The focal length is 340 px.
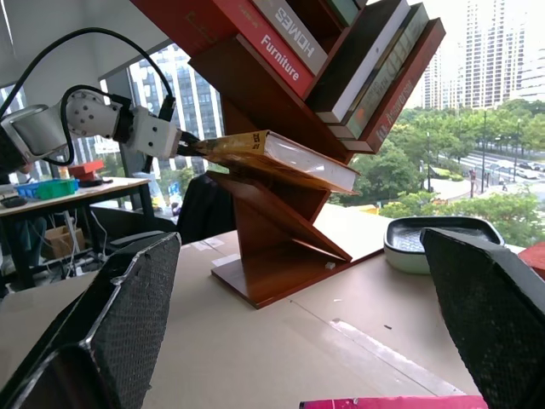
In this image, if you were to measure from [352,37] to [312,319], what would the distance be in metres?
0.38

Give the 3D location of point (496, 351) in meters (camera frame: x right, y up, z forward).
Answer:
(0.047, -0.030, 0.069)

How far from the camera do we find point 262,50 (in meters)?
0.37

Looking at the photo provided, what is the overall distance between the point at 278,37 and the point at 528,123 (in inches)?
33.76

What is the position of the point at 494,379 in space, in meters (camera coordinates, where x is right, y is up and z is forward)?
(0.047, -0.037, 0.069)

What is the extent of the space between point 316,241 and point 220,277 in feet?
0.53

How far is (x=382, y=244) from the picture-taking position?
0.58m

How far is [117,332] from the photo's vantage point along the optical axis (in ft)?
0.21

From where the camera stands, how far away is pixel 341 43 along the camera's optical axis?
18.03 inches

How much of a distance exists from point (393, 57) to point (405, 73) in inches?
1.05

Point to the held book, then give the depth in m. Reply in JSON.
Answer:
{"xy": [281, 158], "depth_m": 0.389}

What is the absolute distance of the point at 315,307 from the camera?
0.42m

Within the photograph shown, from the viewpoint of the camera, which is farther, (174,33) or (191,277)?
(191,277)

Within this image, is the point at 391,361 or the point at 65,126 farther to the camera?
the point at 65,126

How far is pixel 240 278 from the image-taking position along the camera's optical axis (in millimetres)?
511

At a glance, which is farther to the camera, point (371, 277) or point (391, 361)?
point (371, 277)

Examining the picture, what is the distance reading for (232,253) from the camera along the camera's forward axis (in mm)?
621

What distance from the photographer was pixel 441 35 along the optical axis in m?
0.46
